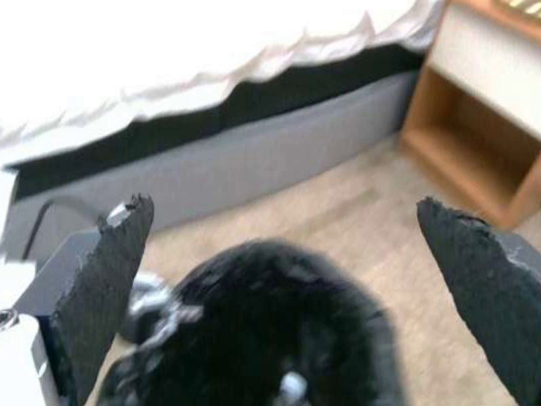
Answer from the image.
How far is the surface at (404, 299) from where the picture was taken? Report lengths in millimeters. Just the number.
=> 883
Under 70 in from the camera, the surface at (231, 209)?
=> Yes
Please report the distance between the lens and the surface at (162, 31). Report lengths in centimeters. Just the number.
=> 61.3
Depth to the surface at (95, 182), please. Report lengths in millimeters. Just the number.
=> 730
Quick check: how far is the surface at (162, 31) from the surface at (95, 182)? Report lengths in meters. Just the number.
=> 0.305
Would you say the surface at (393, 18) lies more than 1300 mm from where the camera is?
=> No
